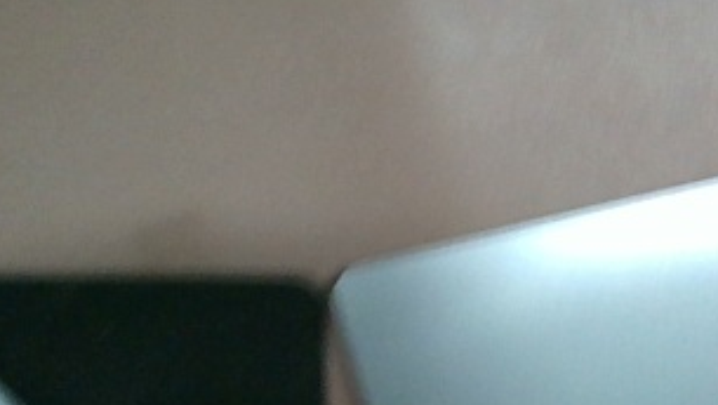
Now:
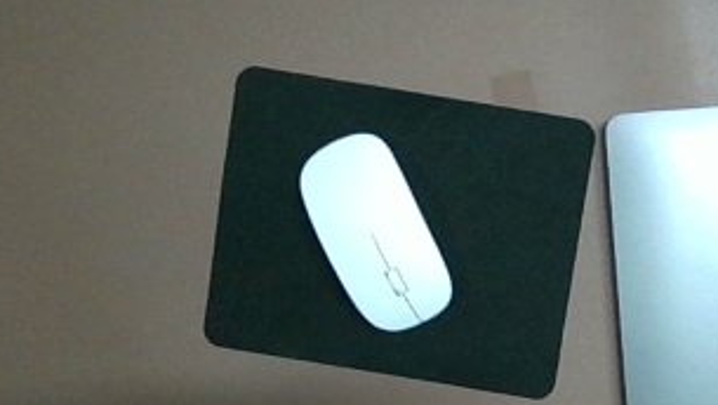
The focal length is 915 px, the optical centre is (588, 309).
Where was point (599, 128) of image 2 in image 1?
[323, 289]
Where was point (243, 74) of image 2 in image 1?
out of view
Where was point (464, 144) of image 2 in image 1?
[112, 342]
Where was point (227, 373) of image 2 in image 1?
out of view
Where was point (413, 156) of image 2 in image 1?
[25, 375]
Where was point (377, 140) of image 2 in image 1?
out of view
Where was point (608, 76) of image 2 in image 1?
[327, 200]
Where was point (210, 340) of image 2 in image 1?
out of view
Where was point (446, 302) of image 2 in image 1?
out of view
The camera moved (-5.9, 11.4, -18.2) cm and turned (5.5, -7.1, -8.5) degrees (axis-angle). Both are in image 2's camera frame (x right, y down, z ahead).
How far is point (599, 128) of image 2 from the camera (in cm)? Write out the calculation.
In image 1: (323, 289)
Lens distortion: small
Corrected for the turn = (323, 289) rotated by (-5.5, 7.1, 8.5) degrees = (441, 346)
Parallax in y = 346 - 128 = 218 px
Pixels from centre = 346 - 309 = 37 px
Depth = (focal length × move down - pixels from centre × move ahead) / parallax = (915 × 11.4 - 37 × (-18.2)) / 218 = (10431 - (-673.4)) / 218 = 11104.4 / 218 = 50.9 cm
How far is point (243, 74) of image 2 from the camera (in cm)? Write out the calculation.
In image 1: out of view, so can't triangulate
Estimated depth ≈ 51.5 cm
